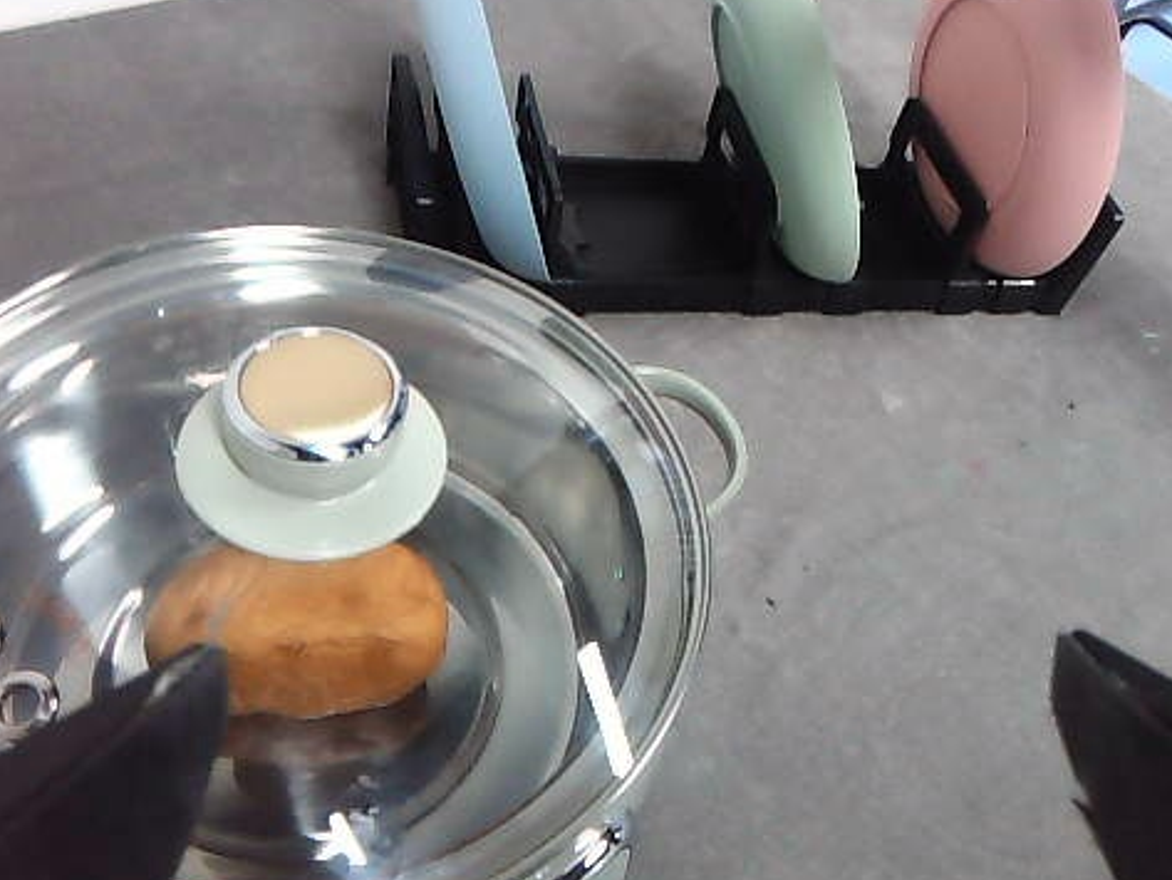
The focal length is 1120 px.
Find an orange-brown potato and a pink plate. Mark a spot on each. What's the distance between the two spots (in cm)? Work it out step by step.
Orange-brown potato: pixel (306, 635), depth ≈ 35.4 cm
Pink plate: pixel (1019, 130), depth ≈ 58.7 cm
Offset in the image plane ≈ 36.7 cm
Depth offset = 58.7 − 35.4 = 23.3 cm
Distance = √(offset in the image plane² + depth offset²) = √(36.7² + 23.3²) = 43.5 cm
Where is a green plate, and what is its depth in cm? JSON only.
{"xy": [786, 88], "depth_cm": 53.5}
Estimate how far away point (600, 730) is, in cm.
32.2
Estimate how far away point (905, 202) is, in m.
0.723
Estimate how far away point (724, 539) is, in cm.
53.5
